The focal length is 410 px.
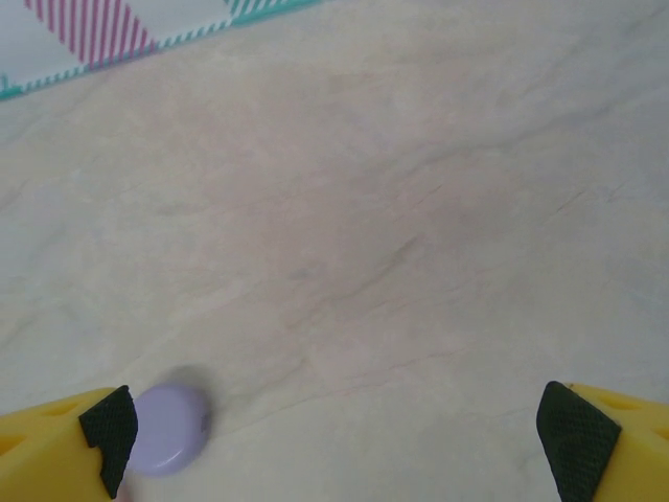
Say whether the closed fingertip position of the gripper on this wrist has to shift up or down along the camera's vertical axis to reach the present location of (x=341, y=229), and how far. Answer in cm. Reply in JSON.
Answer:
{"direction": "up", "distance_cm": 5.0}

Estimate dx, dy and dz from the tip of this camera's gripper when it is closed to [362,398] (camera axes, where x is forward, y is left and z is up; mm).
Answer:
(130, -16, -44)

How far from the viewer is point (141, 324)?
27.7cm

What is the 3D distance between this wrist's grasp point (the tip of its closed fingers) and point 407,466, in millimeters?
138

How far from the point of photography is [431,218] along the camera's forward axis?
0.836 feet

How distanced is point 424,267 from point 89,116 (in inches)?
13.57

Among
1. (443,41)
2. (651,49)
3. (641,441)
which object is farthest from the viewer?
(443,41)

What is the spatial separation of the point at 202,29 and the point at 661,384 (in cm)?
45.5

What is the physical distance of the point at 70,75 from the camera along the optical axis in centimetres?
44.8

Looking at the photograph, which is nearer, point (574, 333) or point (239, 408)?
point (574, 333)

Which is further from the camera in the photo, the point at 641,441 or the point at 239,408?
the point at 239,408

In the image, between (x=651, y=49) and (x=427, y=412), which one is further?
(x=651, y=49)

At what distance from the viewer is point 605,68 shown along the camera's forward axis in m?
0.265

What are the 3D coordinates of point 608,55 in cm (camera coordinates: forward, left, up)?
(26.9, -18.4, 13.0)

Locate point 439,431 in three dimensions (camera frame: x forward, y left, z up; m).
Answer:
(0.207, -0.056, -0.091)

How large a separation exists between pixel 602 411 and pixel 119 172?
364 millimetres

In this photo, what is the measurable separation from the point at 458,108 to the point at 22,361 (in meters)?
0.355

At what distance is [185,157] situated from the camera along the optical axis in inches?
12.97

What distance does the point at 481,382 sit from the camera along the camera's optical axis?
0.211 m

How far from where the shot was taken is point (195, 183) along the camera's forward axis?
31.5 centimetres

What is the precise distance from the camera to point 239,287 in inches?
10.61

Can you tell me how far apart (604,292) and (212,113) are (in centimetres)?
30.6

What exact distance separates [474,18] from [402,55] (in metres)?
0.061

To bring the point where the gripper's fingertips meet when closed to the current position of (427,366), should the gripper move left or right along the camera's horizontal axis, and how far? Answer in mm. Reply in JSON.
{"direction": "right", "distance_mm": 51}

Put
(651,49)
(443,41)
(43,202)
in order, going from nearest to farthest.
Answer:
(651,49) < (443,41) < (43,202)

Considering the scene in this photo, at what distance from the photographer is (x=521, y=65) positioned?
0.928 feet

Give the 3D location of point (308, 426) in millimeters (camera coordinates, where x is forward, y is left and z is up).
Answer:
(224, 11, -95)
